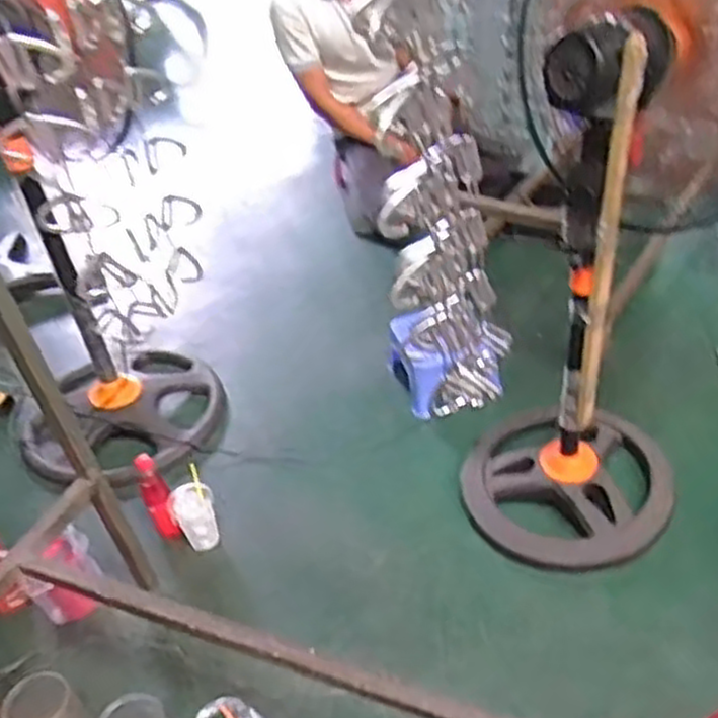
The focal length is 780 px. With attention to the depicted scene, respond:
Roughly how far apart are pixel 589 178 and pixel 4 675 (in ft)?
4.770

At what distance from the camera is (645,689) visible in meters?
1.387

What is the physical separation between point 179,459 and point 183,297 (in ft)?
2.594

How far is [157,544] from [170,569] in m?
0.064

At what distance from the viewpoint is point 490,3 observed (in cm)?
221.8

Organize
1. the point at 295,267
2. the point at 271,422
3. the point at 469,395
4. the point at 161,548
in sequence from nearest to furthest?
the point at 469,395, the point at 161,548, the point at 271,422, the point at 295,267

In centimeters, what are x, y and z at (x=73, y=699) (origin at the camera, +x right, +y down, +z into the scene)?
(-49.6, 59.7, 137.3)

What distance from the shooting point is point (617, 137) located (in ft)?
3.984

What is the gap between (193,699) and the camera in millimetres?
1529

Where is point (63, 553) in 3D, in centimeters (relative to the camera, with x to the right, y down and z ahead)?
(-58.7, 39.4, 161.0)

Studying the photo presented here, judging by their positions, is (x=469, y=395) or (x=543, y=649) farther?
(x=543, y=649)

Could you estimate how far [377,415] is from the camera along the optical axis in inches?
76.07

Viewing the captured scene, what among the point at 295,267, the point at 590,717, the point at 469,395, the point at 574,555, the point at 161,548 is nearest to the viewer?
the point at 469,395

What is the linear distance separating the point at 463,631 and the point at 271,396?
81.9cm

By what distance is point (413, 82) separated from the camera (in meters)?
0.518

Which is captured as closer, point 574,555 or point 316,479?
point 574,555

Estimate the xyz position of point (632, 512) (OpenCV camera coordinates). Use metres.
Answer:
(0.602, 0.339, 1.646)

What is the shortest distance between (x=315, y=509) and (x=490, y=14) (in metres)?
1.458

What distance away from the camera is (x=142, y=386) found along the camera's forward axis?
2147mm

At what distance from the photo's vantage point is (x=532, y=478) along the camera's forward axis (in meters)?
1.752

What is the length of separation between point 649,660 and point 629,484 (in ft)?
1.358

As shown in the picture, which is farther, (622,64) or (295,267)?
(295,267)

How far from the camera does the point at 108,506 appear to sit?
1526 mm
